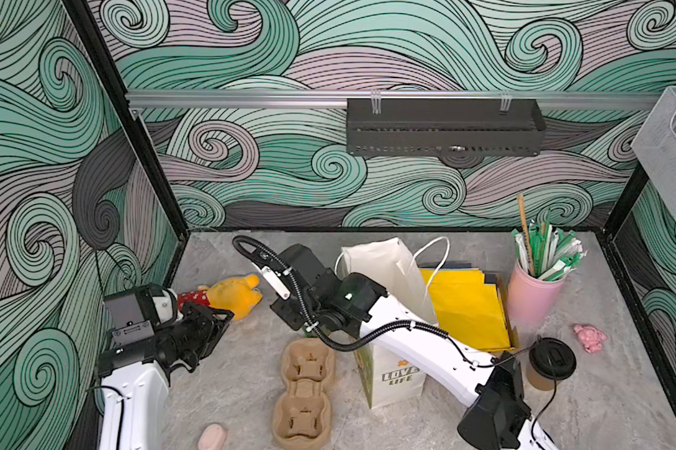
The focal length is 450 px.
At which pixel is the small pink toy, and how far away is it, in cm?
(591, 338), 97.4 cm
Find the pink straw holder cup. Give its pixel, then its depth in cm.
(532, 300), 101.6 cm
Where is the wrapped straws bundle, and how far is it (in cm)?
(547, 252), 96.3 cm
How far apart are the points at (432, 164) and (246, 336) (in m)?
0.613
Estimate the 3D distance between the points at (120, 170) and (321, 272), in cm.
62.8
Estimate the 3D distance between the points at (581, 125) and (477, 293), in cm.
45.2
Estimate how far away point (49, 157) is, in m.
0.780
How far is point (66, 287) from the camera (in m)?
0.824
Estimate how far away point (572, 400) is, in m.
0.920
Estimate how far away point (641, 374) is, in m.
0.966
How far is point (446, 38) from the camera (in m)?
0.888
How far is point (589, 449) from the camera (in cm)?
85.9
